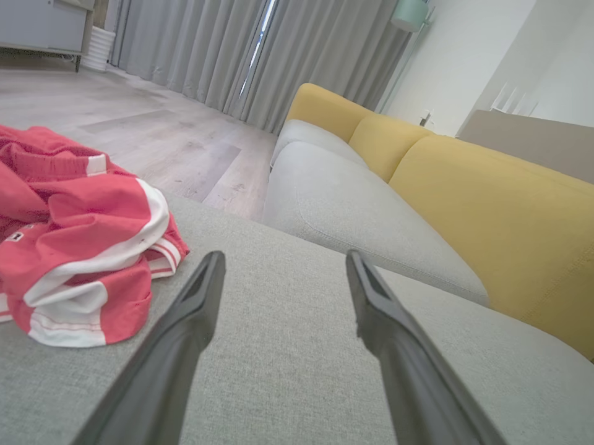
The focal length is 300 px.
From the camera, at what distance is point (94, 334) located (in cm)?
18.6

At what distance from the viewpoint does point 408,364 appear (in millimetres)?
65

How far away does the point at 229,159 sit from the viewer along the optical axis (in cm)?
202.7

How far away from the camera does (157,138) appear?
1793mm

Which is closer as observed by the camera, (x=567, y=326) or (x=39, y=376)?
(x=39, y=376)

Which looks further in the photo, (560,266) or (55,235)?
(560,266)

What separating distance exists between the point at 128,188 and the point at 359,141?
2.484 metres

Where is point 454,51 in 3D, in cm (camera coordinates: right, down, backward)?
(116.5, -126.9, -229.8)

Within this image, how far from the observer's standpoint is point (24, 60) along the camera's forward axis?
6.765ft

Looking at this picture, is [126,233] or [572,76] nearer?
[126,233]

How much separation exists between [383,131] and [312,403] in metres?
2.146

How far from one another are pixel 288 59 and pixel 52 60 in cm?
222.7

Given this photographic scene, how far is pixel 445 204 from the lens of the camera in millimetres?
1176

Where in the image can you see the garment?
(12,229)

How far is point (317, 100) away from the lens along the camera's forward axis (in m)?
2.755

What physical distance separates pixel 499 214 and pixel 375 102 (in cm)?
308.7

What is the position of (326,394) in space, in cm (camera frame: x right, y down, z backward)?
(2.3, 13.2, -22.6)

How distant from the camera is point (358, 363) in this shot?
266 mm
